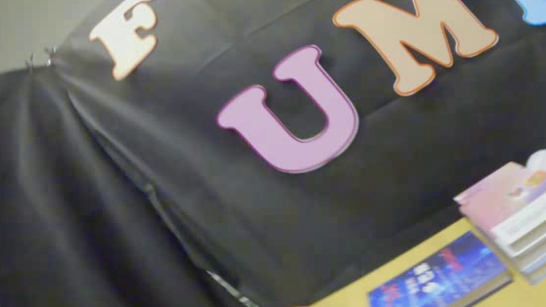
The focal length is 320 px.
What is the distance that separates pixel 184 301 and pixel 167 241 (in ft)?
0.653

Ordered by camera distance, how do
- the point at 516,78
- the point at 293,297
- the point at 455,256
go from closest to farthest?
the point at 455,256 → the point at 516,78 → the point at 293,297

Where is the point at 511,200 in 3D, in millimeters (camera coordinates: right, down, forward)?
(406, 69, 440)

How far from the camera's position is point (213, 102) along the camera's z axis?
2.795ft

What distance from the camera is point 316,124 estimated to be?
798mm

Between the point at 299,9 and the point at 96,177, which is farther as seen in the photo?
the point at 96,177

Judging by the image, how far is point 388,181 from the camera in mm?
773

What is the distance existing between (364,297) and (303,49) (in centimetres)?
69.9

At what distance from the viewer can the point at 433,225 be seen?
0.755 meters

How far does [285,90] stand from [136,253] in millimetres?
625

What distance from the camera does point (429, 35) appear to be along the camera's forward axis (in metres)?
0.699

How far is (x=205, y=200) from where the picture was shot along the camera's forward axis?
89.2 cm

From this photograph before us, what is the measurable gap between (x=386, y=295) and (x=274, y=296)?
0.467m

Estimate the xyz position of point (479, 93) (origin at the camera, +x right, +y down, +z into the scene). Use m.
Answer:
(0.495, -0.213, 0.689)

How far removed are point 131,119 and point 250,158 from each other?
0.412 metres

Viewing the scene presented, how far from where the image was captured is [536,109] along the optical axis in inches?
25.52

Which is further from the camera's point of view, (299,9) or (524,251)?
(299,9)

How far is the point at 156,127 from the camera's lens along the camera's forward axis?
0.903m

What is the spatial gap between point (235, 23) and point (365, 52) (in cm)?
35.0

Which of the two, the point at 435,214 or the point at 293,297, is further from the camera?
the point at 293,297

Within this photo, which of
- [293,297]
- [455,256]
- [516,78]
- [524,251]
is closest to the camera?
[524,251]

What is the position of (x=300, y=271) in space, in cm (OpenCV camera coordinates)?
(7.2, 38.2, 85.5)

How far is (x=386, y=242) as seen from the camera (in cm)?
79.2
